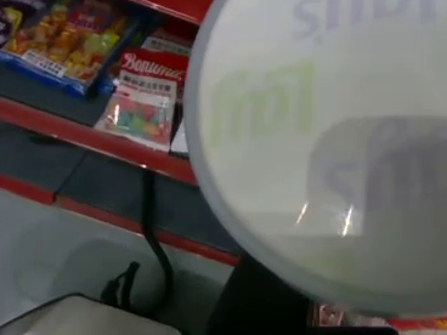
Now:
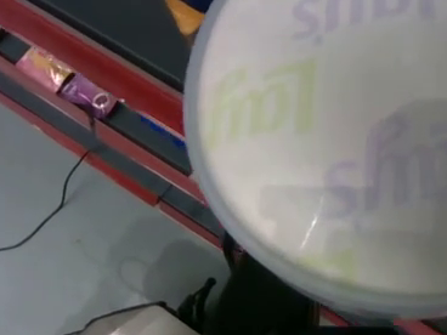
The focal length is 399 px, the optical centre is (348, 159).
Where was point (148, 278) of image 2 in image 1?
[56, 283]
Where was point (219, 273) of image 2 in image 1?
[143, 260]
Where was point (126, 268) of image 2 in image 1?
[27, 279]
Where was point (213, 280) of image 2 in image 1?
[136, 264]
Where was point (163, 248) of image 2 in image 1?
[70, 248]
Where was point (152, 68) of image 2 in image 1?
out of view
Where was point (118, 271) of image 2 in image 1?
[16, 284]
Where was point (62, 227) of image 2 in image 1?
out of view
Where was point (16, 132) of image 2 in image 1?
out of view
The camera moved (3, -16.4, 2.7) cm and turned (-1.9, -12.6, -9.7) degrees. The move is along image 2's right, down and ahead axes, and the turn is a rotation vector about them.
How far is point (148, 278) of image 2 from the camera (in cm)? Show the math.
Same point in image 1: (56, 283)
Lens distortion: small
With the camera's turn undone = (56, 283) rotated by (1.9, 12.6, 9.7) degrees = (162, 217)
Shift in y = 217 − 278 = -61 px
Pixels from centre = 217 − 159 = 58 px
Depth = (focal length × move down − pixels from centre × move ahead) / shift = (399 × (-16.4) − 58 × 2.7) / (-61) = (-6543.6 − 156.6) / (-61) = -6700.2 / (-61) = 109.8 cm
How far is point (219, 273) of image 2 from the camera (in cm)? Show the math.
Same point in image 1: (143, 260)
Lens distortion: small
With the camera's turn undone = (143, 260) rotated by (1.9, 12.6, 9.7) degrees = (233, 213)
Shift in y = 213 − 273 = -60 px
Pixels from centre = 213 − 159 = 54 px
Depth = (focal length × move down − pixels from centre × move ahead) / shift = (399 × (-16.4) − 54 × 2.7) / (-60) = (-6543.6 − 145.8) / (-60) = -6689.4 / (-60) = 111.5 cm
